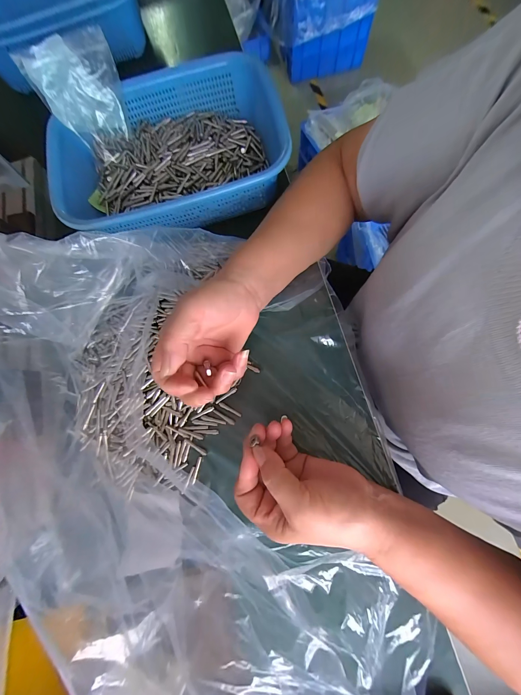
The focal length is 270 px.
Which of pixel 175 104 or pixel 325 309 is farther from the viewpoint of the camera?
pixel 175 104

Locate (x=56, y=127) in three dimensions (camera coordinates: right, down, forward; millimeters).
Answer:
(-262, -283, 341)

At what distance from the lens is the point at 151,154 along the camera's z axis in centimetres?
37.0

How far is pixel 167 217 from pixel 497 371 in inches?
13.89

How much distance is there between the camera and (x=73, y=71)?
315 millimetres

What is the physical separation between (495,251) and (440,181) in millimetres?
95

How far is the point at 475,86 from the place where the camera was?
17.2cm

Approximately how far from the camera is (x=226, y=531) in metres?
0.273

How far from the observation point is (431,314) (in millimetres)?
203

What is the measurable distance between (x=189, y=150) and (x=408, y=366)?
391 millimetres

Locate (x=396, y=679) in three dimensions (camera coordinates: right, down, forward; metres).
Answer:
(0.113, 0.276, 0.221)

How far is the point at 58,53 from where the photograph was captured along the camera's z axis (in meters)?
0.300

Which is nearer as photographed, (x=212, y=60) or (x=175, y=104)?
(x=212, y=60)

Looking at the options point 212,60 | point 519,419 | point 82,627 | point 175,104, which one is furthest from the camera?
point 175,104

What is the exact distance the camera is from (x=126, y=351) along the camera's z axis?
316mm

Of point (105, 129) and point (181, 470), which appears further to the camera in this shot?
point (105, 129)

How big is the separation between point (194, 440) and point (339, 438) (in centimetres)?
16.2

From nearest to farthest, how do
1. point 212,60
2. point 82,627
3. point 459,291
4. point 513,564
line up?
point 459,291, point 82,627, point 513,564, point 212,60

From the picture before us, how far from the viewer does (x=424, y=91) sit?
0.654 ft

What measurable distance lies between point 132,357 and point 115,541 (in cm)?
19.1

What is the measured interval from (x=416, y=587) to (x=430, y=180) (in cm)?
32.9

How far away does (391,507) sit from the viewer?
0.226 meters

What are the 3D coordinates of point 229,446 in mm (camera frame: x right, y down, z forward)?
(-35, 111, 298)
